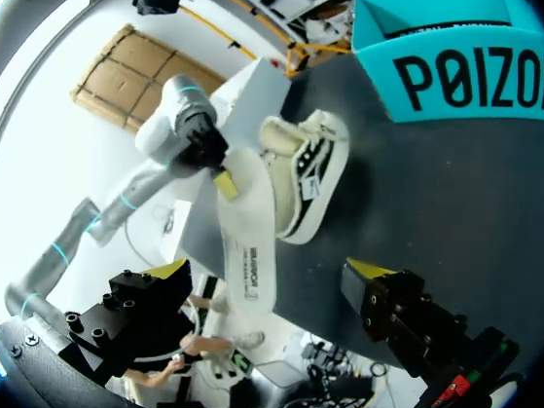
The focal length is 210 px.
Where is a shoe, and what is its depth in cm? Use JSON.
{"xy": [305, 155], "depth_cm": 30.4}
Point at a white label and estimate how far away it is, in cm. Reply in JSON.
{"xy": [309, 184], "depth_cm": 31.8}
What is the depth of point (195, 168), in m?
0.346
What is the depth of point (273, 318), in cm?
117.3
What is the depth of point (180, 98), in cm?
37.2
